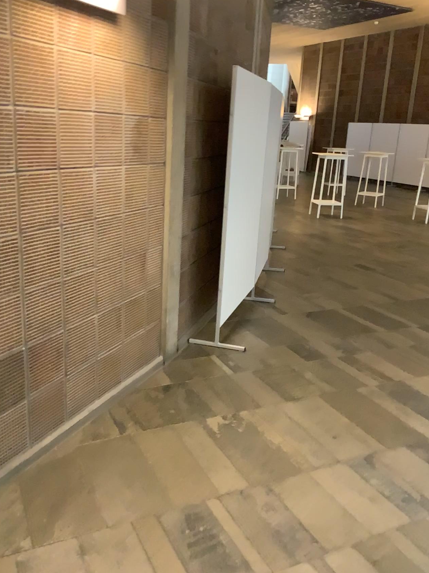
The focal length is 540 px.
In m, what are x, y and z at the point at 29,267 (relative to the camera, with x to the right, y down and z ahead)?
(-0.80, -0.08, 2.31)

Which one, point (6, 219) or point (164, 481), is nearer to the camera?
point (6, 219)

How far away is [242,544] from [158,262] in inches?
70.5

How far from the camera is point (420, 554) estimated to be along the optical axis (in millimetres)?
2074

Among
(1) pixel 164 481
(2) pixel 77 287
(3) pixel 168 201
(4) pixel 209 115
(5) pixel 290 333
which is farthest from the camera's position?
(5) pixel 290 333

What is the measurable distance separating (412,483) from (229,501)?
864 millimetres

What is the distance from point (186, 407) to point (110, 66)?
1860 millimetres

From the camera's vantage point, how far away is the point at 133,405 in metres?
3.09

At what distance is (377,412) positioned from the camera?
10.3 feet

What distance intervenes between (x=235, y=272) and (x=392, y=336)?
1372mm

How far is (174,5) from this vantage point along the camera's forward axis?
9.99 ft

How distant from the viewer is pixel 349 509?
90.9 inches

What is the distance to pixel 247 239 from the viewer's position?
4.64m

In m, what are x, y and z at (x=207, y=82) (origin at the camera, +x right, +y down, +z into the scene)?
(-0.05, -1.47, 3.86)

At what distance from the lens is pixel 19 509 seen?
87.4 inches

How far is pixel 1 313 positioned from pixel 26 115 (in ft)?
2.65

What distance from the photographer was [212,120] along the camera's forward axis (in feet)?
13.4

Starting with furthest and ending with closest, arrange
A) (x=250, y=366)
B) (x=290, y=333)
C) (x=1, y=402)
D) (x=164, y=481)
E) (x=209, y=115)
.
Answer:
1. (x=290, y=333)
2. (x=209, y=115)
3. (x=250, y=366)
4. (x=164, y=481)
5. (x=1, y=402)

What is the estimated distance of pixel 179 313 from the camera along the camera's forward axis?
3853 mm

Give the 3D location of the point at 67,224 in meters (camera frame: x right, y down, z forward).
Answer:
(-0.68, -0.29, 2.50)

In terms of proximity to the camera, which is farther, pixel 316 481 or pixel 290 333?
pixel 290 333

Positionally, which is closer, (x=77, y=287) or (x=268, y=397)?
(x=77, y=287)

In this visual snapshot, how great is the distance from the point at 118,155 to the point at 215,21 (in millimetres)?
1651
